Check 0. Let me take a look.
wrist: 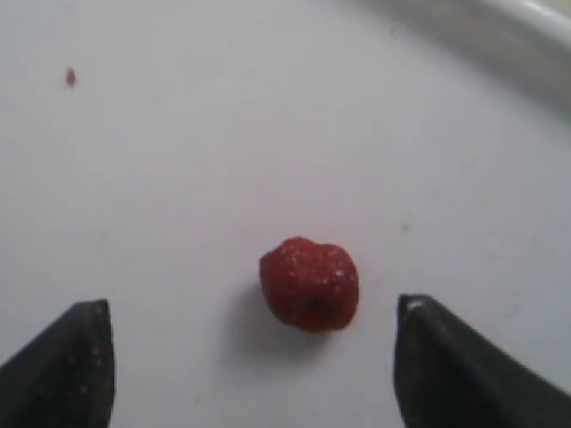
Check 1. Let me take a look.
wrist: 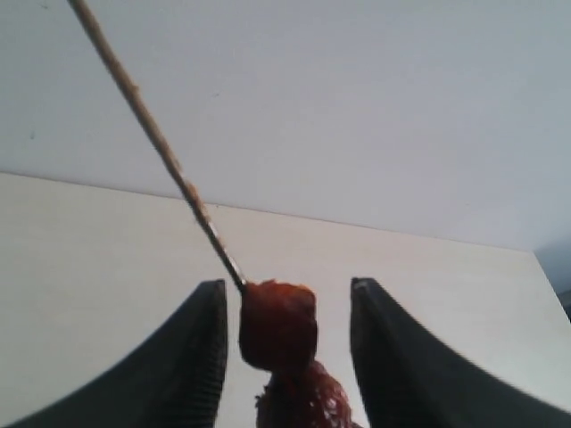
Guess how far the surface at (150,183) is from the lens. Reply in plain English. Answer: It's roughly 35.7 centimeters from the lens.
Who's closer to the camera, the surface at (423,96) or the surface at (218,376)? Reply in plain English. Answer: It looks like the surface at (218,376) is nearer.
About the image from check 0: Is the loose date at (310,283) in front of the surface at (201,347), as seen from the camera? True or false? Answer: true
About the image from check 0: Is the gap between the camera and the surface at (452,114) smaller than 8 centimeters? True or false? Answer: false
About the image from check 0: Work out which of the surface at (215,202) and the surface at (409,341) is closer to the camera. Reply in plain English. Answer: The closer one is the surface at (409,341).
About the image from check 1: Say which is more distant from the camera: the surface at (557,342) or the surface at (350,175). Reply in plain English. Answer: The surface at (557,342) lies farther out.
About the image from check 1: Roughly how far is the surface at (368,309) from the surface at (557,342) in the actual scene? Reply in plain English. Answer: About 71.2 centimeters apart.
